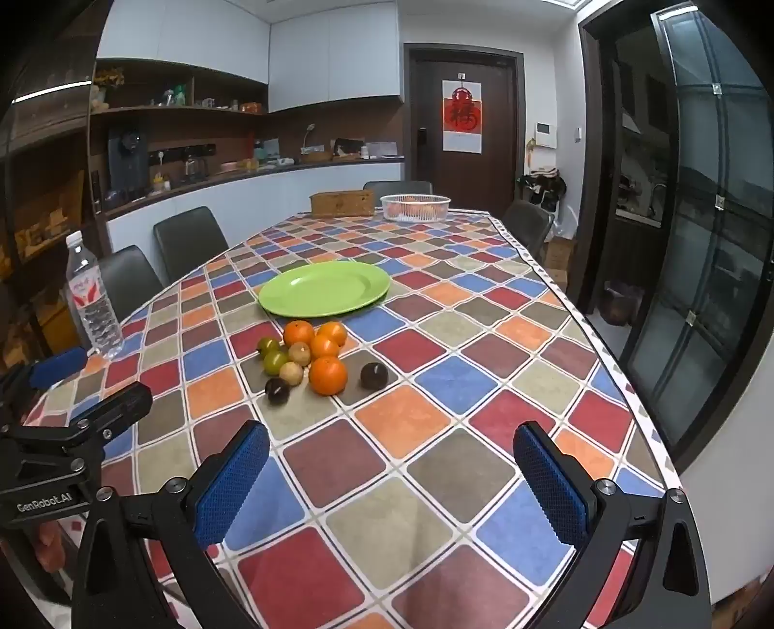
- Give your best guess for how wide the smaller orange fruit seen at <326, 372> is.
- About 1.5in.
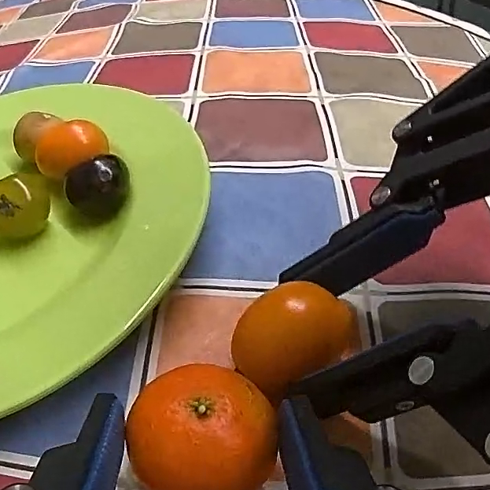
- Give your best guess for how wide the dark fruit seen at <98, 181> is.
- About 1.1in.
